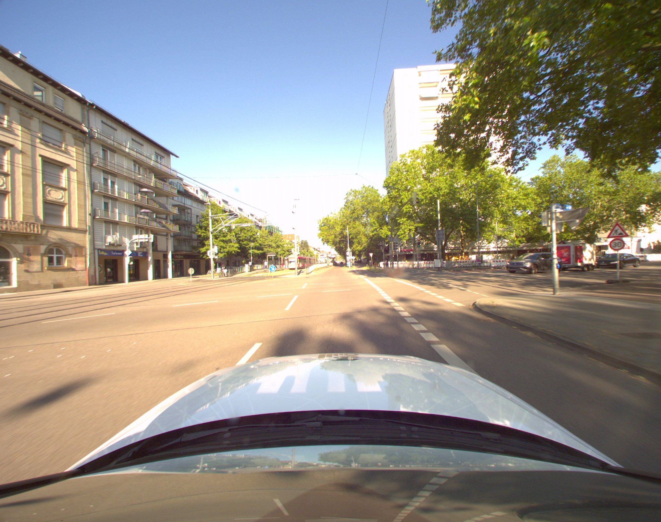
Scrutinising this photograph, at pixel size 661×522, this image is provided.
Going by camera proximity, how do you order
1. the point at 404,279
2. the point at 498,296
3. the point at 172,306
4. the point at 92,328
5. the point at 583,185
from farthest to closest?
1. the point at 583,185
2. the point at 404,279
3. the point at 498,296
4. the point at 172,306
5. the point at 92,328

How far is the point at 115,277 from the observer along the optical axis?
107 feet

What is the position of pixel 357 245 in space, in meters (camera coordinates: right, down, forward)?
(6.27, -3.74, 67.80)

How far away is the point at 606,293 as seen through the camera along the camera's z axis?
8.54m

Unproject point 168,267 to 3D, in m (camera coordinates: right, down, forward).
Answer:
(-24.96, 1.13, 37.07)

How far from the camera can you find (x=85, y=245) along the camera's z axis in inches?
975

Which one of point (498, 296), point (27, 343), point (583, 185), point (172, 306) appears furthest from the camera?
point (583, 185)

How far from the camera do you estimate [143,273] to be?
121 ft

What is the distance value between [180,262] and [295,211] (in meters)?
41.5

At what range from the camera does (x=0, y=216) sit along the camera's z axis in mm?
18874

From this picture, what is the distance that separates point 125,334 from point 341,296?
21.6ft

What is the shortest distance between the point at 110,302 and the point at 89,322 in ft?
15.4

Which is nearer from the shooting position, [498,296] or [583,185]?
[498,296]

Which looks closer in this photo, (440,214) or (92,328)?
(92,328)

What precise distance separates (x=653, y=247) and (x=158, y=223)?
342ft

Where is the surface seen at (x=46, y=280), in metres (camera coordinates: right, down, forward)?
(-25.06, 1.76, 21.44)

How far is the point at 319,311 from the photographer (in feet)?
23.2

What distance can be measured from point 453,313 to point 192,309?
798cm

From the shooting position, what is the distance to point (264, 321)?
610 centimetres

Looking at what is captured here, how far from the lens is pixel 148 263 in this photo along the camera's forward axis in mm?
37789

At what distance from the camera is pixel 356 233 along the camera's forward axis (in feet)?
208

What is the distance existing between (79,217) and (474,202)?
4616 cm

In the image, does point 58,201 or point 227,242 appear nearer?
point 58,201
